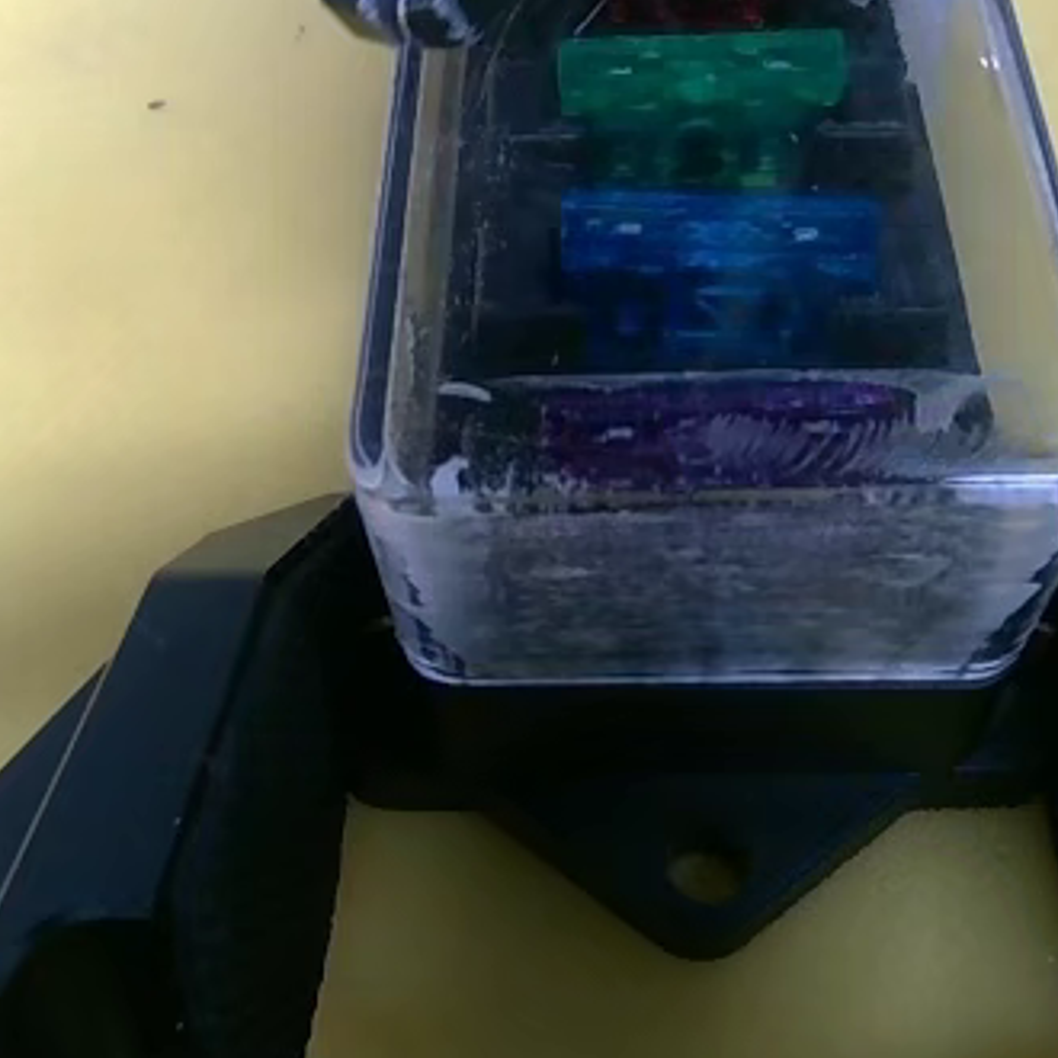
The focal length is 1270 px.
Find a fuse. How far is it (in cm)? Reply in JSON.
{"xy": [729, 81], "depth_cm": 8.5}
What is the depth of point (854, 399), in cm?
6.6
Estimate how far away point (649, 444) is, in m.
0.065
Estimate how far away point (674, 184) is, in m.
0.081
